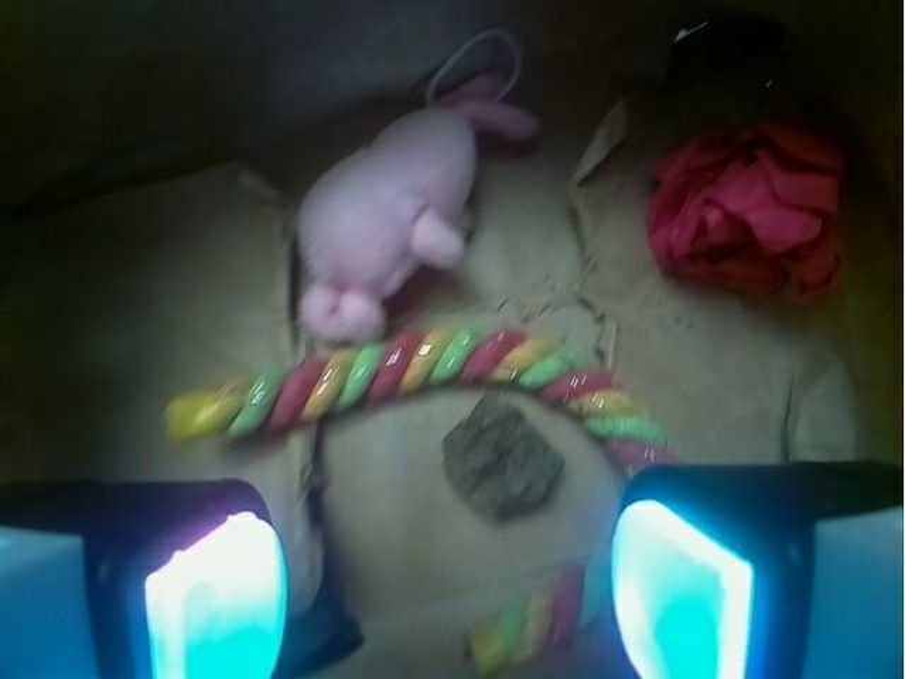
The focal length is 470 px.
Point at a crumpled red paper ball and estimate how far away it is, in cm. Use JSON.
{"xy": [747, 210], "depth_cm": 11.6}
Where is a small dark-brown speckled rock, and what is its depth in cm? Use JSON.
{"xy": [501, 454], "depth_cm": 13.5}
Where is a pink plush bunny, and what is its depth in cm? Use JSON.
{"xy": [389, 219], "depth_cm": 12.8}
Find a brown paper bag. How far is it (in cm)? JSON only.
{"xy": [170, 283], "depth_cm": 15.5}
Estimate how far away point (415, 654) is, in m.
0.141
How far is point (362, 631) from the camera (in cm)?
14.4
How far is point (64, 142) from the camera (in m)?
0.136
